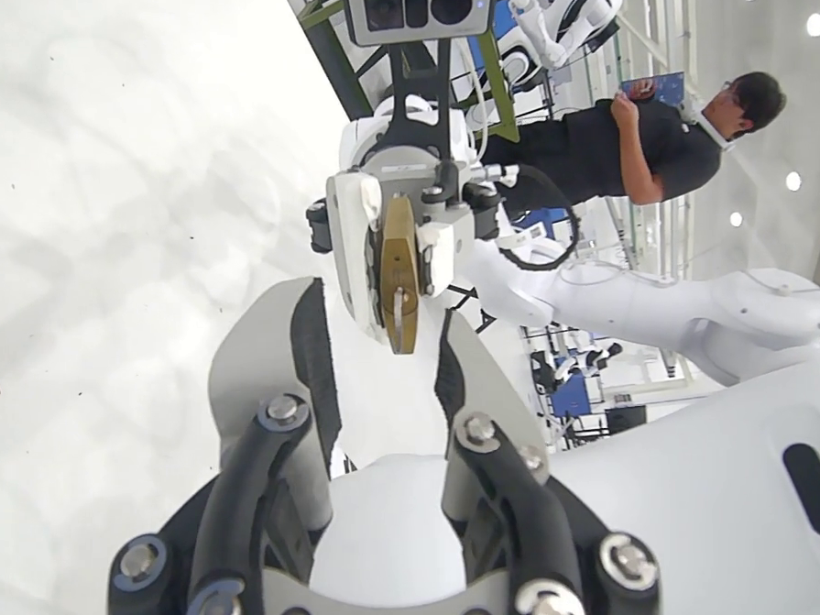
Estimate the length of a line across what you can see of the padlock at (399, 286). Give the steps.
True size ≈ 5.5 cm
Edges: (399, 196), (399, 354)
Size in the image = 354 - 196 = 158 px
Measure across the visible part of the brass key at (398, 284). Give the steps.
True size ≈ 5.4 cm
Edges: (394, 197), (402, 354)
Size in the image = sqrt((402 - 394)^2 + (354 - 197)^2) = 157 px
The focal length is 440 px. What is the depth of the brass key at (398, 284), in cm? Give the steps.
Distance = focal length * true size / size in the image = 440 * 5.4 / 157 = 15.1 cm
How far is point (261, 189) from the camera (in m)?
0.436
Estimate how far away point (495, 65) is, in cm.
160.9
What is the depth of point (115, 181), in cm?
28.9
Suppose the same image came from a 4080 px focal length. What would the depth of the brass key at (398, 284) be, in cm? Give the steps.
Distance = focal length * true size / size in the image = 4080 * 5.4 / 157 = 140.3 cm
